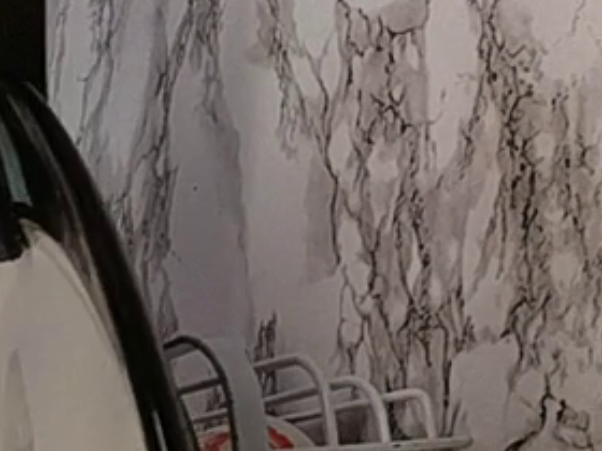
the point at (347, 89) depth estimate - 31.0 centimetres.
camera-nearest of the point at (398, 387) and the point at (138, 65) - The point at (398, 387).
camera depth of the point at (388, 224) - 28.5 centimetres.
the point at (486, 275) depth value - 24.7 centimetres.
